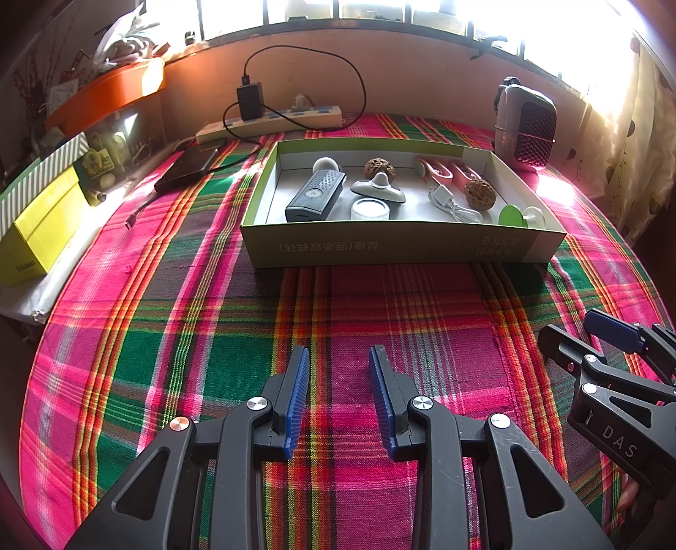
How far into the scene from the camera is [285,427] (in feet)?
0.233

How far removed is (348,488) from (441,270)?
0.139m

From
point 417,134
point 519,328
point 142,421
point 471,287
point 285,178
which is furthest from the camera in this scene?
point 417,134

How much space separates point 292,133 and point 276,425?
407 mm

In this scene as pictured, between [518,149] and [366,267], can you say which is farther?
[518,149]

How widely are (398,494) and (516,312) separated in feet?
0.426

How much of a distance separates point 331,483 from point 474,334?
10.9 centimetres

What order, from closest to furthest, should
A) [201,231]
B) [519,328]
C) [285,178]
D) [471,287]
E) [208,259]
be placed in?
1. [519,328]
2. [471,287]
3. [208,259]
4. [201,231]
5. [285,178]

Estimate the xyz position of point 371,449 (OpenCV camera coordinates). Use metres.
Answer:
(0.015, 0.071, 0.099)

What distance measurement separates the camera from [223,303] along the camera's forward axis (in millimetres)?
150

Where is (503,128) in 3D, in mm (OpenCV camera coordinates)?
(228, -218, 255)

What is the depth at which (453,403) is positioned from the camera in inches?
4.33

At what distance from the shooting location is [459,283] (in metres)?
0.157

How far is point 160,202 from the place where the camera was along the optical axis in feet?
0.778

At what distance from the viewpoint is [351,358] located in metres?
0.128

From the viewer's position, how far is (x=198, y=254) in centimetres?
18.0

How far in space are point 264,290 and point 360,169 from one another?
6.75 inches

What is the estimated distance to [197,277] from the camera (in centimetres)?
16.5

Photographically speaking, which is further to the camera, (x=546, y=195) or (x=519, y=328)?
(x=546, y=195)

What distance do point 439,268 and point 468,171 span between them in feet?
0.472

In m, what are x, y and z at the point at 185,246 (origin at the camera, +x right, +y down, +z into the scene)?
(-0.127, -0.035, 0.188)

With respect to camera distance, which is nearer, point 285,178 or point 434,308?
point 434,308

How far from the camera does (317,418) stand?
10.9 centimetres
